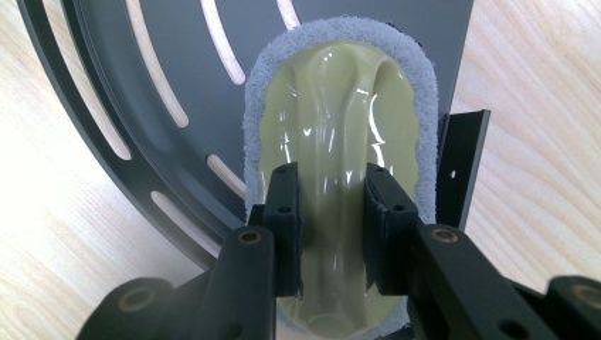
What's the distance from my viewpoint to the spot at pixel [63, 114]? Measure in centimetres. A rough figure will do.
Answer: 17
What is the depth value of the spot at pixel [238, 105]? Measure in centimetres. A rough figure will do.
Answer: 17
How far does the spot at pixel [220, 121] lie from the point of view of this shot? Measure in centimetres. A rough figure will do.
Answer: 17
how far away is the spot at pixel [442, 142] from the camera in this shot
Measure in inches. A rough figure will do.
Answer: 7
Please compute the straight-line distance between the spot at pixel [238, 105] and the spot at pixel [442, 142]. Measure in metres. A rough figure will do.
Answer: 0.12
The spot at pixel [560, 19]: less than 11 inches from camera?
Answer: yep
